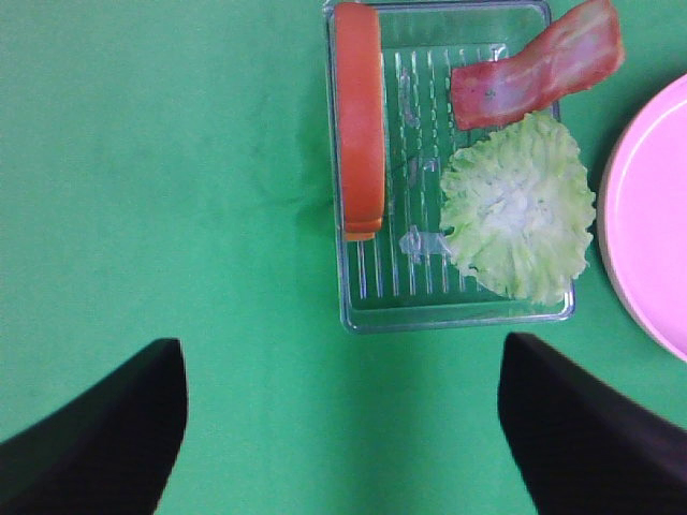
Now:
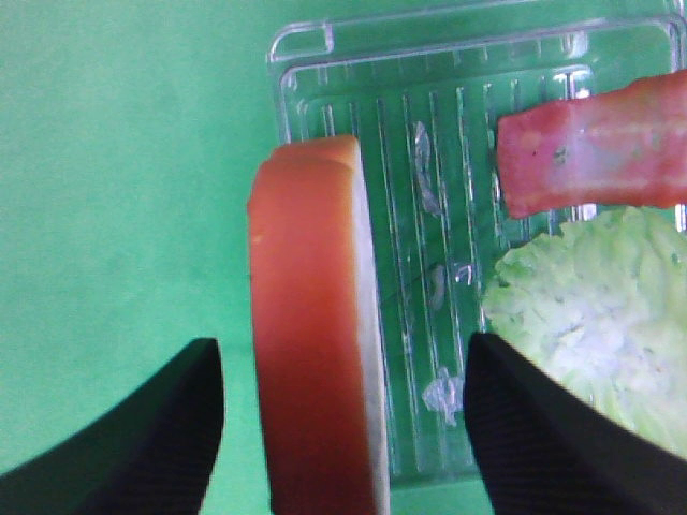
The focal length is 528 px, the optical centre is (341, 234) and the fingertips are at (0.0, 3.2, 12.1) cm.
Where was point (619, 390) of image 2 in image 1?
[526, 236]
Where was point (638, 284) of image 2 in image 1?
[533, 161]
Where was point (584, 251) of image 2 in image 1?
[503, 149]
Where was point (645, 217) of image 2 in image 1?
[534, 116]
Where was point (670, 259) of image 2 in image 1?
[547, 134]
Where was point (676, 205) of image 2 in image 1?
[549, 103]
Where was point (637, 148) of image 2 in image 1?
[530, 81]
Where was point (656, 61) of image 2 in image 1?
[536, 29]
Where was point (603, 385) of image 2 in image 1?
[517, 238]
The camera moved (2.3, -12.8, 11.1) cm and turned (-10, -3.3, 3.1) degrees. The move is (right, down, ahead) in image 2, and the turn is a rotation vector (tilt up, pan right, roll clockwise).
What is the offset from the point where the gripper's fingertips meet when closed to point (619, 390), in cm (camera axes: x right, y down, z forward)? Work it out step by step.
In image 1: (526, 236)
Lens distortion: small
Without the rotation = (526, 236) rotated by (10, 3.3, -3.1) degrees = (562, 131)
Shift in y = 131 - 390 = -259 px
Pixels from centre = 131 - 234 = -103 px
Depth = (focal length · move down - pixels from centre · move ahead) / shift = (528 · (-12.8) - (-103) · 11.1) / (-259) = (-6758.4 - (-1143.3)) / (-259) = -5615.1 / (-259) = 21.7 cm
Right of the camera ≈ 11.3 cm
Down from the camera ≈ 6.3 cm
From the fingertips = (right, down, depth) - fingertips = (11.3, 6.3, 21.7) - (0.0, 3.2, 12.1) = (11.3, 3.1, 9.6) cm
Is that point where the fingertips would close? no
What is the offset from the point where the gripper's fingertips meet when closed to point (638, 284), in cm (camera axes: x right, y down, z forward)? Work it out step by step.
In image 1: (533, 161)
Lens distortion: small
Without the rotation = (533, 161) rotated by (10, 3.3, -3.1) degrees = (570, 49)
Shift in y = 49 - 284 = -235 px
Pixels from centre = 49 - 234 = -185 px
Depth = (focal length · move down - pixels from centre · move ahead) / shift = (528 · (-12.8) - (-185) · 11.1) / (-235) = (-6758.4 - (-2053.5)) / (-235) = -4704.9 / (-235) = 20.0 cm
Right of the camera ≈ 11.1 cm
Down from the camera ≈ 1.9 cm
From the fingertips = (right, down, depth) - fingertips = (11.1, 1.9, 20.0) - (0.0, 3.2, 12.1) = (11.1, -1.3, 7.9) cm
Is that point where the fingertips would close? no
